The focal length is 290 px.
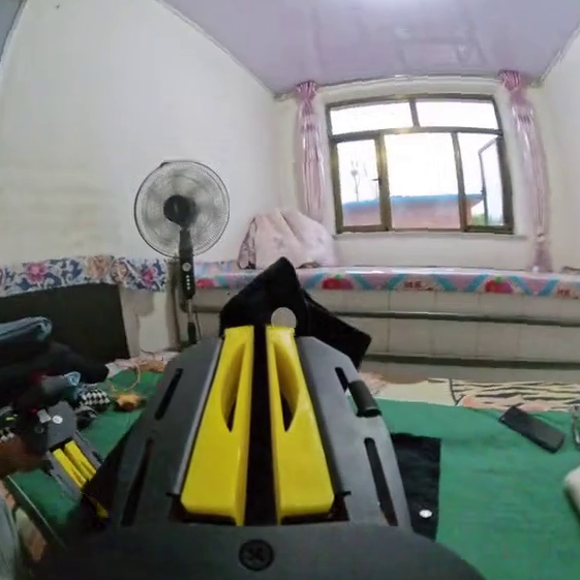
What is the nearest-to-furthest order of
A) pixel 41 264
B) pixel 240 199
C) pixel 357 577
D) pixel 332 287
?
pixel 357 577, pixel 41 264, pixel 332 287, pixel 240 199

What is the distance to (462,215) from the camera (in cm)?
311.9

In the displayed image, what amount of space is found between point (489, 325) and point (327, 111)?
328.7cm

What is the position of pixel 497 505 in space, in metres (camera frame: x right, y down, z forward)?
(0.411, 0.382, 0.370)

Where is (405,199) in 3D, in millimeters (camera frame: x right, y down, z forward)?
(1393, -1117, 3326)

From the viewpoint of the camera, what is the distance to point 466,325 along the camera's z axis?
4.365ft

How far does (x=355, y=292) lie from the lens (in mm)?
1524

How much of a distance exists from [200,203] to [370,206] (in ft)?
8.384

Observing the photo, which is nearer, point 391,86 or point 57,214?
point 57,214

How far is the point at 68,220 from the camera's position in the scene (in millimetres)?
1229

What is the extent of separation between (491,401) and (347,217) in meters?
3.037

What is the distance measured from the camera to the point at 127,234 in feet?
5.179

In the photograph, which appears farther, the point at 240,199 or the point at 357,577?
the point at 240,199

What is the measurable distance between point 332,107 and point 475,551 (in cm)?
416.9

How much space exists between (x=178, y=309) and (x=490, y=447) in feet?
6.295

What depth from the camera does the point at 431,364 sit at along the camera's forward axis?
140.3 cm

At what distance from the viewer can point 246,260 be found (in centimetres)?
264.8

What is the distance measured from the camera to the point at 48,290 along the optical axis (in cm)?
104.9

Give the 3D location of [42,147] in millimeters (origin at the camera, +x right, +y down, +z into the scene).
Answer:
(-1206, -780, 1052)

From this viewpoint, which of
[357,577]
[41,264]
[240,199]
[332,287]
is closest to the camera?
[357,577]

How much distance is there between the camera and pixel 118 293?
1421mm

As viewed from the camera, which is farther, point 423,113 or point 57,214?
point 423,113

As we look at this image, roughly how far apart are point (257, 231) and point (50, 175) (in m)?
1.870
